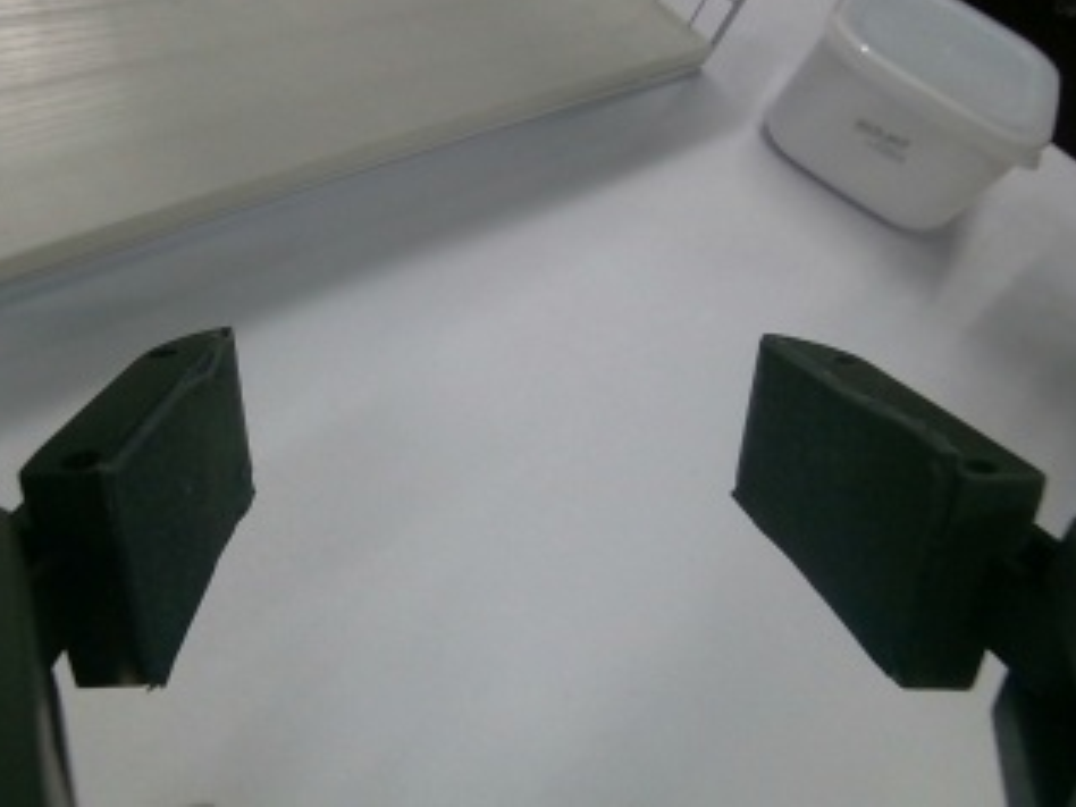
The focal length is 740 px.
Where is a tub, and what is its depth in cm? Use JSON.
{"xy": [917, 100], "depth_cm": 32.7}
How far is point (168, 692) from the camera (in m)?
0.174
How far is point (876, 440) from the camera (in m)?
0.083
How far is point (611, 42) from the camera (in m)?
0.367
